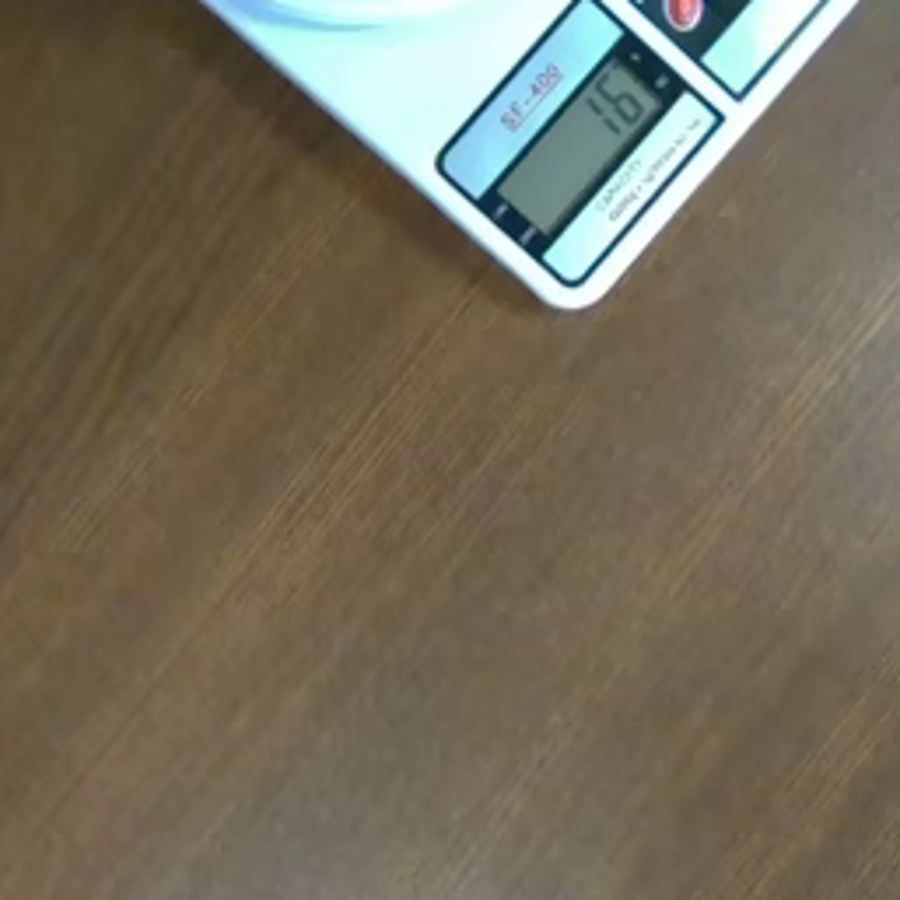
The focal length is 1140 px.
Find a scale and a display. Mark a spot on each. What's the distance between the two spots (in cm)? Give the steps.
Scale: at (551, 57), depth: about 32.7 cm
Display: at (611, 110), depth: about 32.9 cm
Difference across the image: about 2.3 cm
Depth difference = 32.9 - 32.7 = 0.2 cm
Straight-line distance = sqrt(difference across the image^2 + depth difference^2) = sqrt(2.3^2 + 0.2^2) = 2.3 cm
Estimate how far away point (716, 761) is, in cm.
33.9
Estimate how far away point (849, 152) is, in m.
0.35
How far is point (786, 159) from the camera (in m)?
0.35
